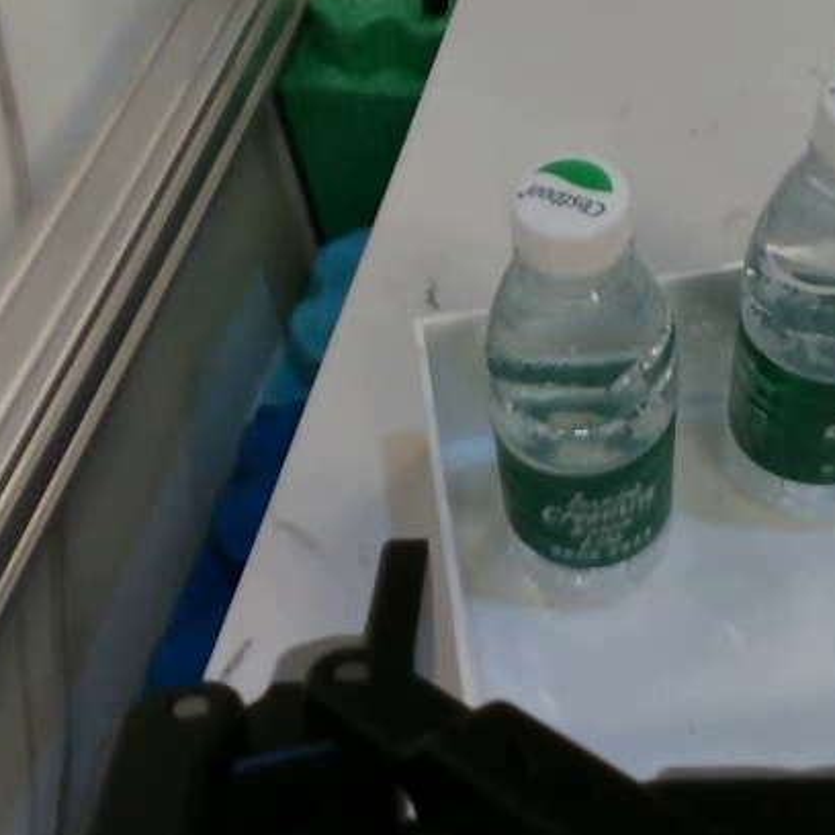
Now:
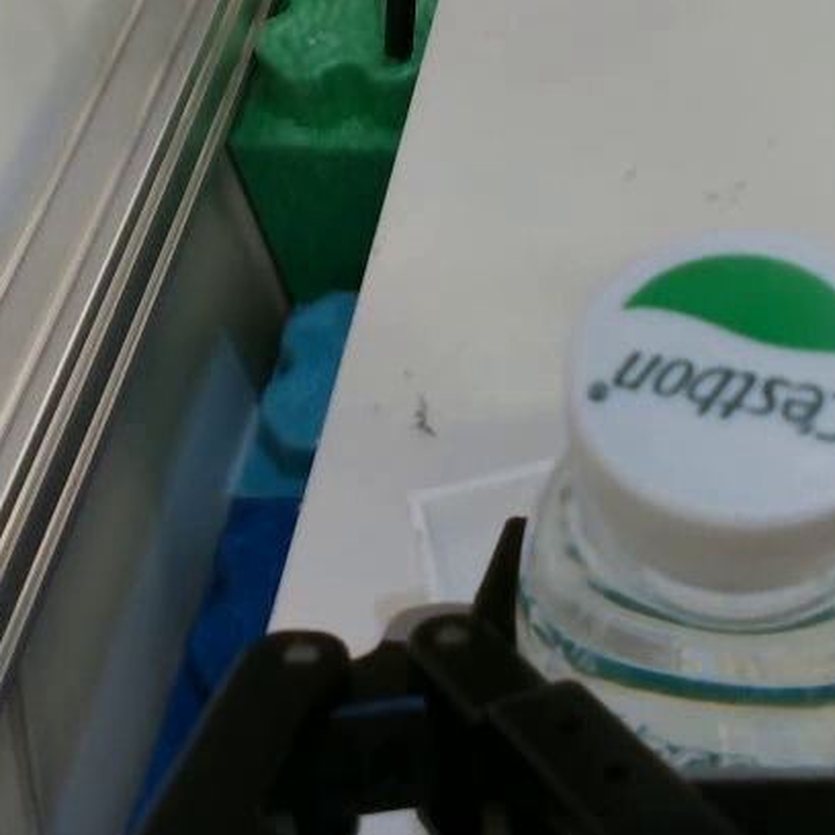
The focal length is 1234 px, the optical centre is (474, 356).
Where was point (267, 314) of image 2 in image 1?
[299, 259]
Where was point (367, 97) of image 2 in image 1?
[404, 47]
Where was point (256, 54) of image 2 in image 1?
[309, 6]
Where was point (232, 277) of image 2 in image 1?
[270, 219]
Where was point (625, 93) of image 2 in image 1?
[626, 44]
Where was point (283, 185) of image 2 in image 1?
[324, 125]
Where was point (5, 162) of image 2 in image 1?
[85, 77]
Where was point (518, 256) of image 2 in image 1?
[523, 172]
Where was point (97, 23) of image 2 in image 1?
out of view
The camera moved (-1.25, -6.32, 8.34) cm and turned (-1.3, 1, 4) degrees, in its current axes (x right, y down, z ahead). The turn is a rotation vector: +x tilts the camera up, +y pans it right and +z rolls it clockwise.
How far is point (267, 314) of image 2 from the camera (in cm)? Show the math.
Same point in image 1: (299, 259)
Lens distortion: small
Without the rotation = (299, 259) rotated by (1.3, -1, -4) degrees = (269, 244)
Shift in y = 244 - 314 = -70 px
Pixels from centre = 244 - 356 = -112 px
Depth = (focal length * move down - pixels from centre * move ahead) / shift = (1234 * (-6.32) - (-112) * 8.34) / (-70) = (-7798.88 - (-934.08)) / (-70) = -6864.8 / (-70) = 98.1 cm
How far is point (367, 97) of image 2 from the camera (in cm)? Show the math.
Same point in image 1: (404, 47)
Lens distortion: small
Without the rotation = (404, 47) rotated by (1.3, -1, -4) degrees = (359, 23)
Shift in y = 23 - 97 = -74 px
Pixels from centre = 23 - 356 = -333 px
Depth = (focal length * move down - pixels from centre * move ahead) / shift = (1234 * (-6.32) - (-333) * 8.34) / (-74) = (-7798.88 - (-2777.22)) / (-74) = -5021.66 / (-74) = 67.9 cm
